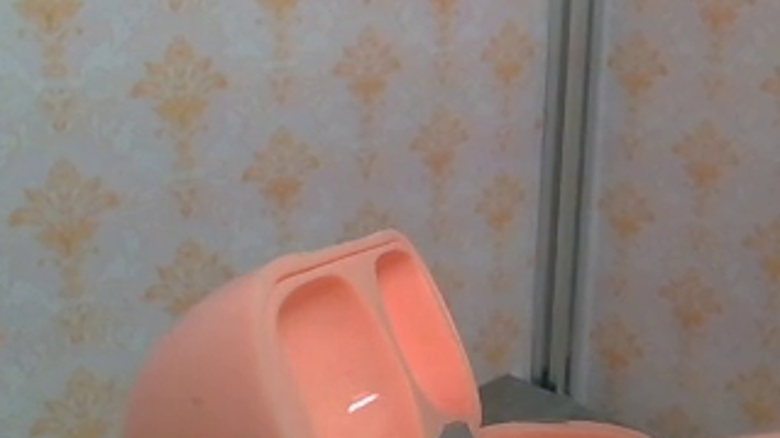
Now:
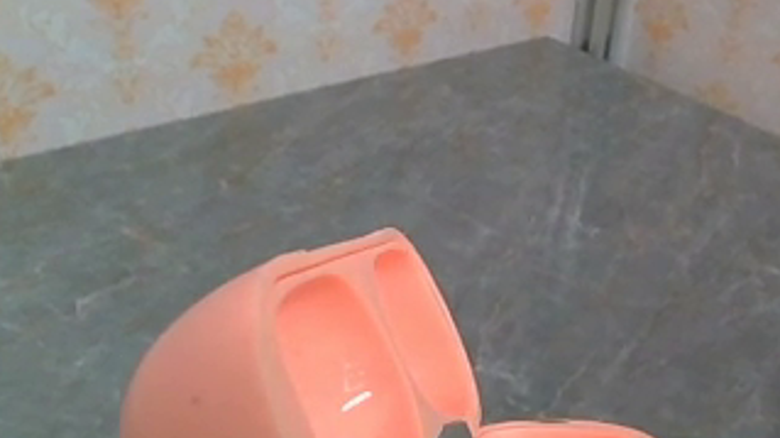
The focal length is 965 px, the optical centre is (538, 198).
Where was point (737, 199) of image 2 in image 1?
out of view
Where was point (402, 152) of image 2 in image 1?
out of view
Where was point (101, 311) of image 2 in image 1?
out of view
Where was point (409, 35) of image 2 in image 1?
hidden
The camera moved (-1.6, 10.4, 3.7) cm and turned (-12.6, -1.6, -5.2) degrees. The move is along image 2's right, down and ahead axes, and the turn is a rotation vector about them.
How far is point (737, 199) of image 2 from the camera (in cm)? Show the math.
In image 1: out of view, so can't triangulate
Depth by eye ≈ 60.5 cm
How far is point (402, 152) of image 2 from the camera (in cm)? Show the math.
In image 1: out of view, so can't triangulate
Depth by eye ≈ 60.3 cm
